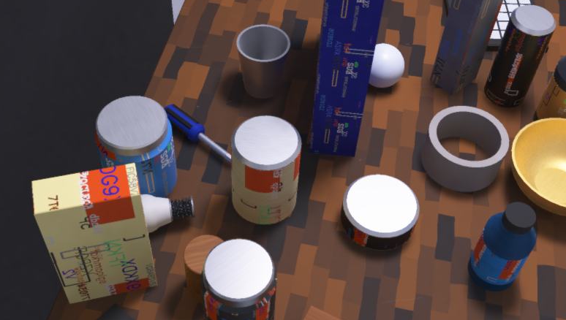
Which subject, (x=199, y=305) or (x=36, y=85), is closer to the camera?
(x=199, y=305)

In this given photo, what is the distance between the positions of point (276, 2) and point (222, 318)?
1.828 ft

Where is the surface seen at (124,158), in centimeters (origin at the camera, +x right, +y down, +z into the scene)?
(-16.6, -0.2, 77.5)

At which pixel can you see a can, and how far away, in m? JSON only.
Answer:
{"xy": [519, 55], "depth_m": 0.888}

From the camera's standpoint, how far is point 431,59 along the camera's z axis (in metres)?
1.01

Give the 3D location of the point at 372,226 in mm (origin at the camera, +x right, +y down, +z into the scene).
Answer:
(97, 72, 800)

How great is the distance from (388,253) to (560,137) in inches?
10.56

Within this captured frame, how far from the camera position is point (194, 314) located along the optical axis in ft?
2.52

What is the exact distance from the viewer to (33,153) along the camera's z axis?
1.09 metres

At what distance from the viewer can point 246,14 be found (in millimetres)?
1055

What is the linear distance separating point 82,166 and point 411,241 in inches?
26.98

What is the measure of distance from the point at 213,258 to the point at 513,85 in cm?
47.6

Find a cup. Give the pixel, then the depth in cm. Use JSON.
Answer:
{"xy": [262, 47], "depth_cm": 95.2}

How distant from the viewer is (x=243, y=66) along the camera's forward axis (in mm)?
917

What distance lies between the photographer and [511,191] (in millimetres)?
881

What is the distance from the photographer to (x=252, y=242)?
2.193 ft

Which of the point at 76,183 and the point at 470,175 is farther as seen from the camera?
the point at 470,175

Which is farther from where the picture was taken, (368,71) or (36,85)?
(36,85)

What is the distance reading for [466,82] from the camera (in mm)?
978

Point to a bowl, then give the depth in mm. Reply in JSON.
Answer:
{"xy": [553, 165], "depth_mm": 902}
